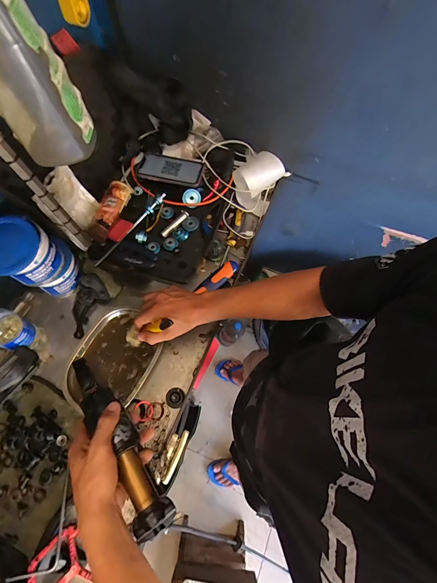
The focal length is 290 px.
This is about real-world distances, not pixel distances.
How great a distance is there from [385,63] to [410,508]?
21.42 inches

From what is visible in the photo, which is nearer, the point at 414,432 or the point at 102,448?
the point at 414,432

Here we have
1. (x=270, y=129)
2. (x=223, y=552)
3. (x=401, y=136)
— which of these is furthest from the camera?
(x=223, y=552)

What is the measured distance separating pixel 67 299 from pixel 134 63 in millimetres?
562

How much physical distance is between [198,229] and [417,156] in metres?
0.49

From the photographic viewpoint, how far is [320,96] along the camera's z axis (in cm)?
55.5

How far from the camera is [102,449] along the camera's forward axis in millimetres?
359

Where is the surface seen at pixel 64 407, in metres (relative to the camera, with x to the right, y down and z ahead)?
(-0.300, 0.225, 0.572)

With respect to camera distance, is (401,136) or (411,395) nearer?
(411,395)

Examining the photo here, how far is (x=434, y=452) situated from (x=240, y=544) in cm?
91.0

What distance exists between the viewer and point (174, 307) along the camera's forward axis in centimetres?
52.8

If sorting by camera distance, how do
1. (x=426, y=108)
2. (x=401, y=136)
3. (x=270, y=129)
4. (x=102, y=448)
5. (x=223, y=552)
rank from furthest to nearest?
1. (x=223, y=552)
2. (x=270, y=129)
3. (x=401, y=136)
4. (x=426, y=108)
5. (x=102, y=448)

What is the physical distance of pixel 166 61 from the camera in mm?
647

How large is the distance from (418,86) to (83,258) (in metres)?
0.70

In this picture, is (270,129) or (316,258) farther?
(316,258)

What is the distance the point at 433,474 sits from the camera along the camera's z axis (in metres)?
0.18

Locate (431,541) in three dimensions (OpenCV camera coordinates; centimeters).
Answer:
(12.4, 14.5, 17.1)

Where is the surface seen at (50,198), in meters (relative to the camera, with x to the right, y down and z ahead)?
(-0.293, -0.162, 0.512)

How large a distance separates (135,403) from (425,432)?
50.1 centimetres

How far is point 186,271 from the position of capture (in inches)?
25.02

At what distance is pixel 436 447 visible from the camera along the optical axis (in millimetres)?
183

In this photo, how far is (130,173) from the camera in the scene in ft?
2.37

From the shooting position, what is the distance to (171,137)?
2.284 feet
